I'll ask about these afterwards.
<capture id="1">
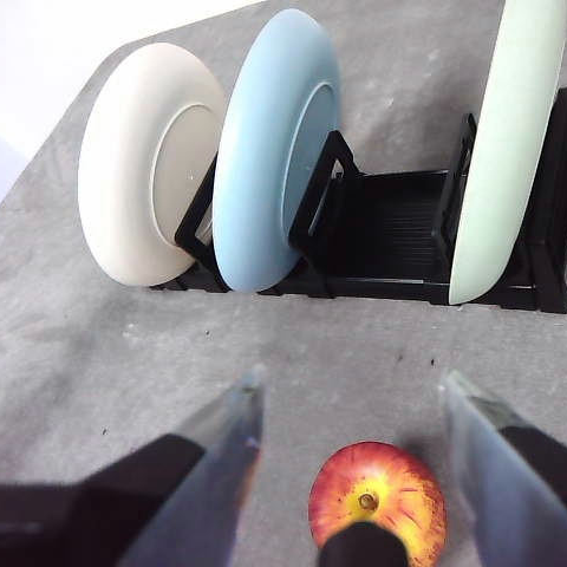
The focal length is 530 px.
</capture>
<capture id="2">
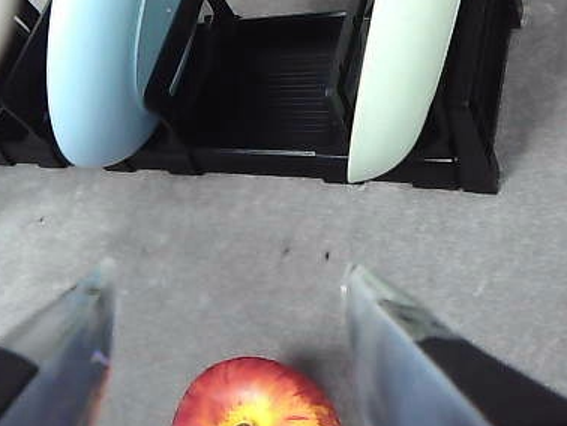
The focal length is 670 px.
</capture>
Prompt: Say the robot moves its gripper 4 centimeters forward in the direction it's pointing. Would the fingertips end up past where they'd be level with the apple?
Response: No.

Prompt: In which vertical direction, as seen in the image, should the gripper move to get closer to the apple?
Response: Down.

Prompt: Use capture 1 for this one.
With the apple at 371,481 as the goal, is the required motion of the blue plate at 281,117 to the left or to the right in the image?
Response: Right.

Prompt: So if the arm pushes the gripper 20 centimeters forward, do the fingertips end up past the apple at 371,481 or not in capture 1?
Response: Yes.

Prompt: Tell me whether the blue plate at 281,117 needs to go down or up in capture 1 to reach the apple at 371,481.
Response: Down.

